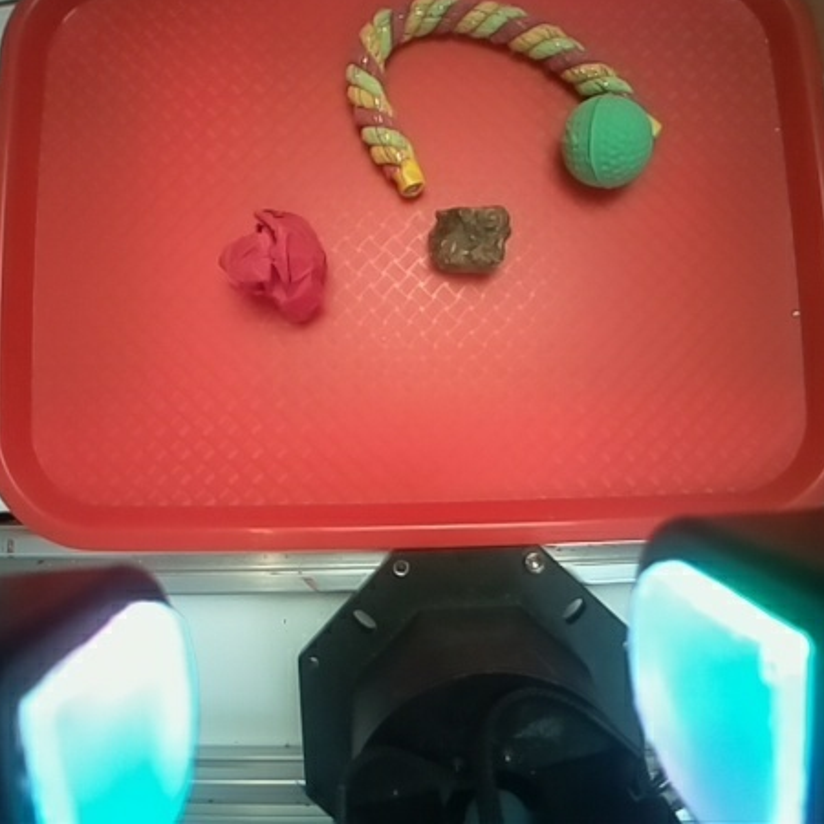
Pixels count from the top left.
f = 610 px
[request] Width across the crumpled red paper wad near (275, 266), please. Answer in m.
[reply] 0.040 m.
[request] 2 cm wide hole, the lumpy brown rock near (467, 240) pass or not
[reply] No.
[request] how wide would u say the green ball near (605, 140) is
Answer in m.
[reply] 0.040 m.
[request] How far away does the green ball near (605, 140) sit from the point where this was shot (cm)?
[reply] 26.3 cm.
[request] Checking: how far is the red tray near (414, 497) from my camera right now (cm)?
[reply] 28.2 cm.
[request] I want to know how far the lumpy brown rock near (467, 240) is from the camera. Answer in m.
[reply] 0.272 m.
